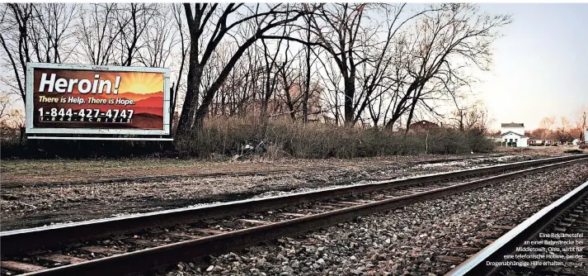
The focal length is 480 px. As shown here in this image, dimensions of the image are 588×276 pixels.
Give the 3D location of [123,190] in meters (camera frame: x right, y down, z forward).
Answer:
(-3.52, 1.08, 9.89)

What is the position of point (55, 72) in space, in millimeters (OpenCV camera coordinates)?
(-9718, -2673, 19547)

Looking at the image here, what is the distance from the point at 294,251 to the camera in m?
5.15

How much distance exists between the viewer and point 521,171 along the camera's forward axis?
1656 cm

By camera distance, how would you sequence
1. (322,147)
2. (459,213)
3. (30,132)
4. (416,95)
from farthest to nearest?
(416,95)
(322,147)
(30,132)
(459,213)

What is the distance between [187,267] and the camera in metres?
4.39

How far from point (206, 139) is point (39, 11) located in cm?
1517

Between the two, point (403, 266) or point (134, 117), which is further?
point (134, 117)

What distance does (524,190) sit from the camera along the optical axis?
38.0 feet

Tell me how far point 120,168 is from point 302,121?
11244 millimetres

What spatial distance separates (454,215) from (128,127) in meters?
16.1

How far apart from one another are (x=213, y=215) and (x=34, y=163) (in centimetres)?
1334

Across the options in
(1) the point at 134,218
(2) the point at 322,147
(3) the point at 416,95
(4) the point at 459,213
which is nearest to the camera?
(1) the point at 134,218

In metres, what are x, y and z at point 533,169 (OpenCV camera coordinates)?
(9.08, 1.20, 18.14)

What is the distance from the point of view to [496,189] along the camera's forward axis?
11.7 m

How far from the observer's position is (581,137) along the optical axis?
78.1m

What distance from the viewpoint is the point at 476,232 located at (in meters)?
6.41

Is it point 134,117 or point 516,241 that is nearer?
point 516,241

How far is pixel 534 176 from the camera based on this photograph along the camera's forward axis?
16.0m

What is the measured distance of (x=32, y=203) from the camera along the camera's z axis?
26.1ft

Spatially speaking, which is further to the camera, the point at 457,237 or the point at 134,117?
the point at 134,117

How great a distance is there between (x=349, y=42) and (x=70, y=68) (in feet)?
46.4

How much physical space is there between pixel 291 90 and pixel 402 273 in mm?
30587
